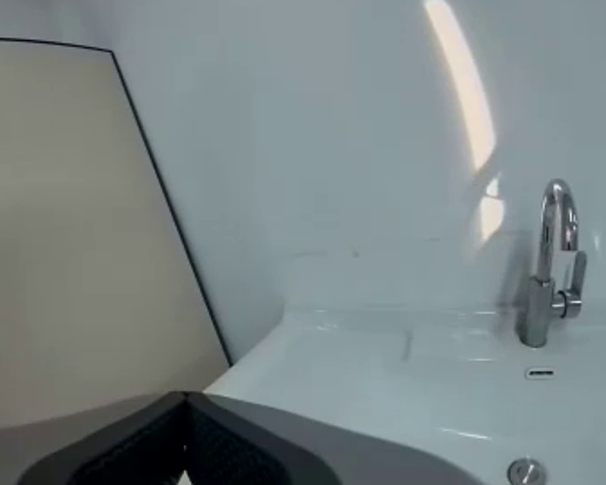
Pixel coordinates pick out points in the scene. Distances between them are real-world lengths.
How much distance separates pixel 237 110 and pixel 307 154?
0.213 m

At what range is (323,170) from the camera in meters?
0.595

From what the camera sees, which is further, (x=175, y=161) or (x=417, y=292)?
(x=175, y=161)

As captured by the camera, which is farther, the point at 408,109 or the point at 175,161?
the point at 175,161

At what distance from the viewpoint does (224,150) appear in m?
0.673

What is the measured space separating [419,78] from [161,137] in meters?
0.694

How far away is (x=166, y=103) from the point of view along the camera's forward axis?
70.3cm

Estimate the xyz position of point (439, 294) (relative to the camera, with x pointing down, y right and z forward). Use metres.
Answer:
(0.097, 0.273, 0.558)

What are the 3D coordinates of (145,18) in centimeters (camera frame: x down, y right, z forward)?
(-75.6, -43.4, 65.4)

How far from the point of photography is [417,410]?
362 millimetres

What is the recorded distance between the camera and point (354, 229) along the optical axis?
1.962ft

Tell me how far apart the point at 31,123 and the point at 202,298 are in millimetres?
706

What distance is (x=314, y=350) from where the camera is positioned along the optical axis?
55.2cm

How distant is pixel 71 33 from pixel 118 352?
4.584ft

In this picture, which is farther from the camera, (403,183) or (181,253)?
(181,253)

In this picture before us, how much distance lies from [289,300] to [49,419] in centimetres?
62.1

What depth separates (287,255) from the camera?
66.9cm

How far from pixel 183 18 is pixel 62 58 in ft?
1.364

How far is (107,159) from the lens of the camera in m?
0.614

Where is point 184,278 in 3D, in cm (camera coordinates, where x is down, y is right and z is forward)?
(10.6, -33.8, 74.0)

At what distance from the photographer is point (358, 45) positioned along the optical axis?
509 mm
